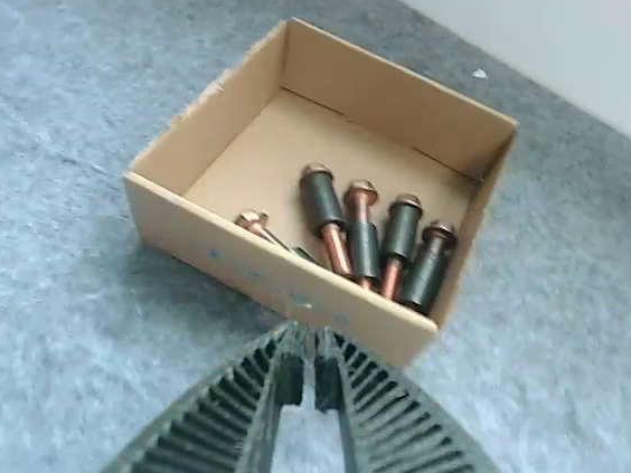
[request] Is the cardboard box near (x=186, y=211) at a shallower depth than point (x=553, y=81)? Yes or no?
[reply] Yes
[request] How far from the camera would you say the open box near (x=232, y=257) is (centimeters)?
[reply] 23.3
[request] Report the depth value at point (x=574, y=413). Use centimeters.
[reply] 24.3
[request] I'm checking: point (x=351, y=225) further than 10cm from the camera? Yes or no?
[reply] Yes
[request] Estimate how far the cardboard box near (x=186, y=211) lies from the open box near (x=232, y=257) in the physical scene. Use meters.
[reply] 0.029
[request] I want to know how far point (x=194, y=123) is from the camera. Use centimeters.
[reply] 26.0
